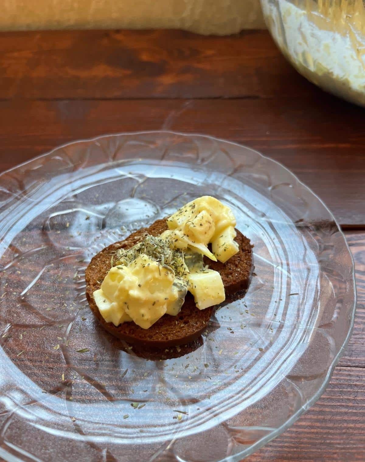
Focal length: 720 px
The distance from the camera to the dark rye bread slice @ (189,309) is 42cm.
End to end, the egg salad @ (169,266) spans about 9cm.
The real width of the dark rye bread slice @ (189,309) is roughly 7cm.
